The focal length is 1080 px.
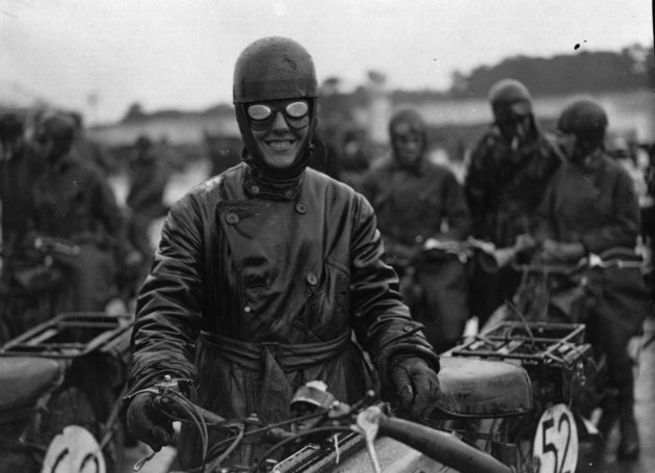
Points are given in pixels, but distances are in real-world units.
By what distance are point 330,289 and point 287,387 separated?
0.34 m

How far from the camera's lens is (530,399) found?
170 inches

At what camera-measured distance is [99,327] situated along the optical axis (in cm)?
602

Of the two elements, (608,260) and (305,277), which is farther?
(608,260)

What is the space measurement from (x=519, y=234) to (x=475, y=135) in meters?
2.32

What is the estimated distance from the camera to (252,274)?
11.1 feet

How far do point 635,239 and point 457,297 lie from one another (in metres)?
1.24

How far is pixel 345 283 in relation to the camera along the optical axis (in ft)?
11.5

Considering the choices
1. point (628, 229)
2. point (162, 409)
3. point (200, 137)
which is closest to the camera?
point (162, 409)

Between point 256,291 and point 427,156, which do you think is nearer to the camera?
point 256,291

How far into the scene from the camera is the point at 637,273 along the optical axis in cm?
710

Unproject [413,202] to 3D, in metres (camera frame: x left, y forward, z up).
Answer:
(-0.62, 7.89, 0.25)

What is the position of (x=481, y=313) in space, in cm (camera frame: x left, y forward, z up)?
(-109, 768, -55)

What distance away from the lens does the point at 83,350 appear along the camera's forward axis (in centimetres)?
516

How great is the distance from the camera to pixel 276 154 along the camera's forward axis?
134 inches

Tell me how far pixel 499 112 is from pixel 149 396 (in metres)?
5.69

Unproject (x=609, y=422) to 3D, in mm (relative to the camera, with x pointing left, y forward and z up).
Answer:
(-1892, 7258, -1248)

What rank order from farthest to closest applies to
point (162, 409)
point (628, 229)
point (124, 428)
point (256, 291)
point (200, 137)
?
point (200, 137), point (628, 229), point (124, 428), point (256, 291), point (162, 409)

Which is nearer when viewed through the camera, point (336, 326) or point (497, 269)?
point (336, 326)

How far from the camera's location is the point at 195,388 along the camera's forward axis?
352cm

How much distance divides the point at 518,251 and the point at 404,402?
4207mm

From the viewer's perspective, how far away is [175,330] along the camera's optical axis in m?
3.16

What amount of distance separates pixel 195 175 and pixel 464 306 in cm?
755
